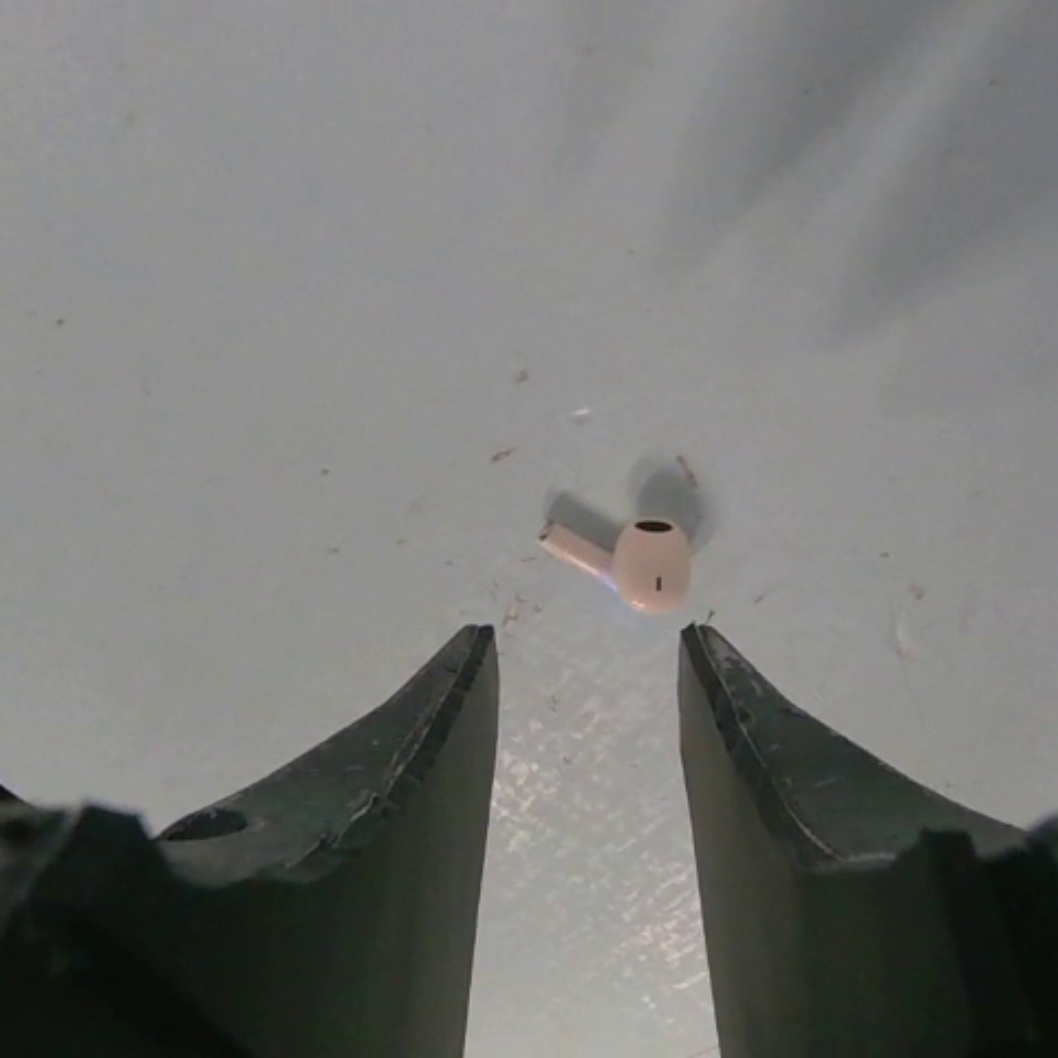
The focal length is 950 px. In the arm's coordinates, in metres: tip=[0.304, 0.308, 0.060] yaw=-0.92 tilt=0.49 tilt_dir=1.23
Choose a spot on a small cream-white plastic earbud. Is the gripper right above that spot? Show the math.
Small cream-white plastic earbud: at (640, 567)
Going straight down, the gripper lands at: (645, 532)
Error right in the picture ≈ 0.000 m
Error up in the picture ≈ -0.006 m
Picture right, in the arm's axes = (cos(yaw), sin(yaw)) = (cos(-0.92), sin(-0.92)) = (0.606, -0.796)
Picture up, in the arm's axes = (-sin(yaw), cos(yaw)) = (0.796, 0.606)
Move = error right * picture right + error up * picture up = 0.000 * (0.606, -0.796) + (-0.006) * (0.796, 0.606) = (-0.005, -0.004) m
New position = tip + move = (0.304, 0.308) + (-0.005, -0.004) = (0.299, 0.304) m
Distance to move = sqrt((-0.005)^2 + (-0.004)^2) = 0.006 m
Lined up (within 0.02 m)? 0.006 < 0.02, so yes
